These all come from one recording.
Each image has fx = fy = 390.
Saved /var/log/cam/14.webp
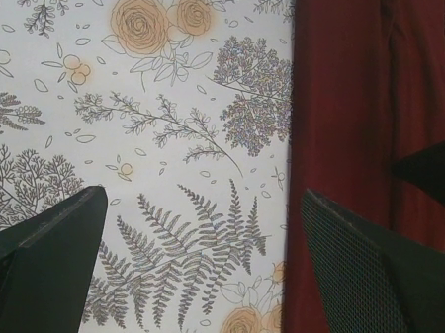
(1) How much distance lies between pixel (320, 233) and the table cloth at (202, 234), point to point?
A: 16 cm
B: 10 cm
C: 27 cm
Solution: A
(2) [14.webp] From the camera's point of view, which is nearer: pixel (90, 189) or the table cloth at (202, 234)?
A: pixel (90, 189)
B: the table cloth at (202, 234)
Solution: A
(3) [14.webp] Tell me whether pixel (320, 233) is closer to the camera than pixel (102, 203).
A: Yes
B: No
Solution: A
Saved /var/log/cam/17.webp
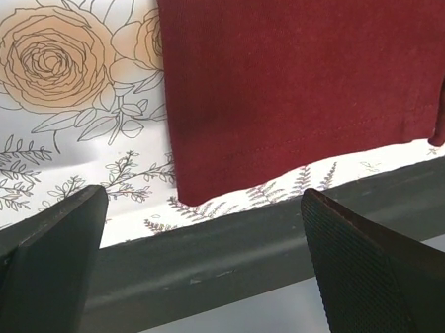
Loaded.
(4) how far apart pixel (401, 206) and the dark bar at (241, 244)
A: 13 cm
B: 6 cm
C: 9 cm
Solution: A
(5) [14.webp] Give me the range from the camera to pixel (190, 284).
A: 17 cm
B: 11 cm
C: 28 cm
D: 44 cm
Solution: C
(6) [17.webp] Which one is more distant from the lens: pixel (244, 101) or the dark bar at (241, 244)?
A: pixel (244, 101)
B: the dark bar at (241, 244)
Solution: B
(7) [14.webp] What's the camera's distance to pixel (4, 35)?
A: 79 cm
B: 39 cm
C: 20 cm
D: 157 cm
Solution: C
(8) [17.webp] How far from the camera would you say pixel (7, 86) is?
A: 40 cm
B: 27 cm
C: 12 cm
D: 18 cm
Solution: C
